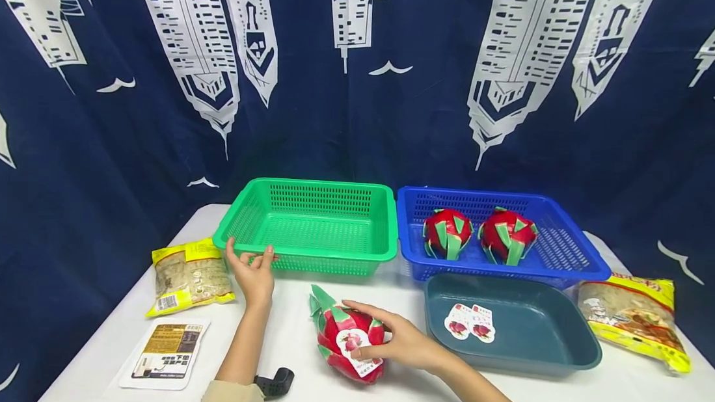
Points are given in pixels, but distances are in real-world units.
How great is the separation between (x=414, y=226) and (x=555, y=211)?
295 millimetres

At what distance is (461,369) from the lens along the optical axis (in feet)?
1.238

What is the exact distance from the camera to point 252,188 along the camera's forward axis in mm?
713

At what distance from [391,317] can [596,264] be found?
1.271 feet

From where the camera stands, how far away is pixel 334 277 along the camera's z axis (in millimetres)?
629

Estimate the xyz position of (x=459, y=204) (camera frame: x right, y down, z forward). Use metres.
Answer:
(0.244, 0.011, 0.773)

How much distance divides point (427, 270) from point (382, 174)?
27.3 centimetres

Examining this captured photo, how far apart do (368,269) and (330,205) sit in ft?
0.736

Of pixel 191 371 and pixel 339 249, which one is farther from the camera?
pixel 339 249

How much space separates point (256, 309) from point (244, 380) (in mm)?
104

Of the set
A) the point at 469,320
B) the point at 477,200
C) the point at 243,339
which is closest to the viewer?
the point at 243,339

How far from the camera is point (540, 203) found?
0.736m

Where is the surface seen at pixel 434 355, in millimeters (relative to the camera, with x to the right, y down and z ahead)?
(95, 213, 390)

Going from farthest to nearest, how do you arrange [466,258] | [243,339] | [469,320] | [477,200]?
[477,200], [466,258], [469,320], [243,339]

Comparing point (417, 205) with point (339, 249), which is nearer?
point (339, 249)

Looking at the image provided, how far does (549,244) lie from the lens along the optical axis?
26.93 inches

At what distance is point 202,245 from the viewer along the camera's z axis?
0.614m

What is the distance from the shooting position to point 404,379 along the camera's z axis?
18.57 inches

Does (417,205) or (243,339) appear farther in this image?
(417,205)

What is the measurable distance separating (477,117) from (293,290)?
0.517 m

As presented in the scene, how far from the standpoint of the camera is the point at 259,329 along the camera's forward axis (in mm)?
450

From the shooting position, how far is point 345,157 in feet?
2.327

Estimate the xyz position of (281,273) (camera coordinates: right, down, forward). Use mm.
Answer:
(-157, 166, 625)
